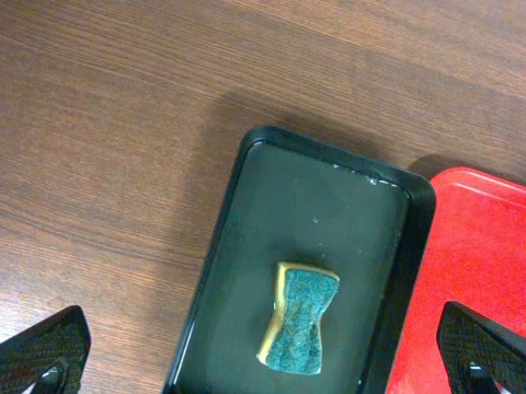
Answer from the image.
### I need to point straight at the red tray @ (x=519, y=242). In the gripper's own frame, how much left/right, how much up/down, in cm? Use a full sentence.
To line the gripper up with the red tray @ (x=519, y=242) in its own frame, it should move 27.1 centimeters right and 13.6 centimeters down.

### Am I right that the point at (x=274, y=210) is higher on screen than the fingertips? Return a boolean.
True.

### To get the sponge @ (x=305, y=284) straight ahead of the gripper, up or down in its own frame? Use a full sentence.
In the tool frame, the vertical direction toward the sponge @ (x=305, y=284) is down.

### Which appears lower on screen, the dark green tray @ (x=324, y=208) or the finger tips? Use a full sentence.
The finger tips are lower in the picture.

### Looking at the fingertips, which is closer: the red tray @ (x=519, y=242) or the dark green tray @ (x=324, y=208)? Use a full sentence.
Of the red tray @ (x=519, y=242) and the dark green tray @ (x=324, y=208), the one the claw is nearest to is the dark green tray.

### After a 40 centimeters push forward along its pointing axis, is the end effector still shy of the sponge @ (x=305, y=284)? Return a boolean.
False

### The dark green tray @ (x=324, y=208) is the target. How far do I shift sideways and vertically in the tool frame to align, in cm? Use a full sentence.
In the end effector's frame, pointing the fingers straight at the dark green tray @ (x=324, y=208) calls for a shift of 5.8 centimeters right and 9.2 centimeters down.

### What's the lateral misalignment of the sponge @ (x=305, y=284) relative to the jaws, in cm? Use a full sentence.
The lateral shift required before the jaws line up with the sponge @ (x=305, y=284) is 3.5 centimeters right.

